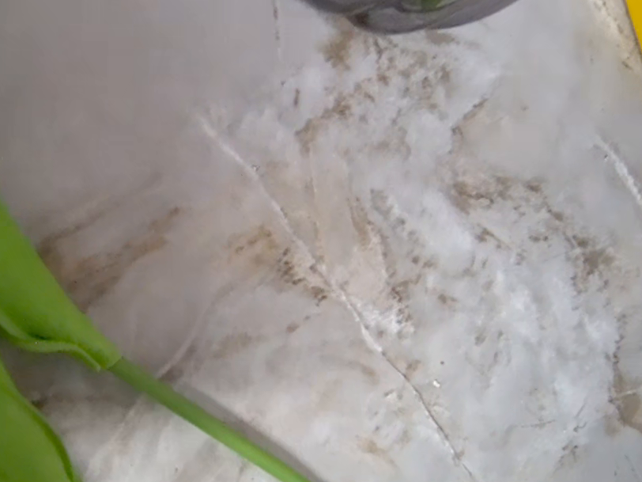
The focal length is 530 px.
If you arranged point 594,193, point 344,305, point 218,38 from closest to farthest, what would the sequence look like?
point 218,38 → point 344,305 → point 594,193

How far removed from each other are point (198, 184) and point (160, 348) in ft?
0.132

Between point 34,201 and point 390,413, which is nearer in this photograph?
point 34,201

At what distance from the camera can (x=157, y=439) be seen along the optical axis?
0.414 feet

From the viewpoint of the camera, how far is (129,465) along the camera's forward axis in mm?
121

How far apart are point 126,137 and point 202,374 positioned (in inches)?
2.34

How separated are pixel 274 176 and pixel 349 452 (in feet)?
0.261

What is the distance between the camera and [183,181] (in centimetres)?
13.2

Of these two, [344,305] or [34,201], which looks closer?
[34,201]

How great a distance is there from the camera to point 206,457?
0.135 meters

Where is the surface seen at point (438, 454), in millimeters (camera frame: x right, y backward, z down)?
(35, -187, 65)

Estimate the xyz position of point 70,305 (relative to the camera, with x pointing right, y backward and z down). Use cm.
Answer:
(-5.3, -10.5, 1.3)

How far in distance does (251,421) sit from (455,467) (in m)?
0.080

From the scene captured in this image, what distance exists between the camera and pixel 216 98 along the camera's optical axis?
138mm

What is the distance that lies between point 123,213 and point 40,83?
3.3cm

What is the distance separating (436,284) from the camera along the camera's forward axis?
186 mm

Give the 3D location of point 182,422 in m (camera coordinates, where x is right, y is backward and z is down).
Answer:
(-0.035, -0.131, 0.044)

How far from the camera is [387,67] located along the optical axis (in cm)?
17.3

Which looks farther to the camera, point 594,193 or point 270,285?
point 594,193

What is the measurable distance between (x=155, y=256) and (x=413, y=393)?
0.312ft

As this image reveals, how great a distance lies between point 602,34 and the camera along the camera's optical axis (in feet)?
0.762

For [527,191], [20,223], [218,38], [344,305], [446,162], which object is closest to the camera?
[20,223]

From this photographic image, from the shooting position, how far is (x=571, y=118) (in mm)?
223
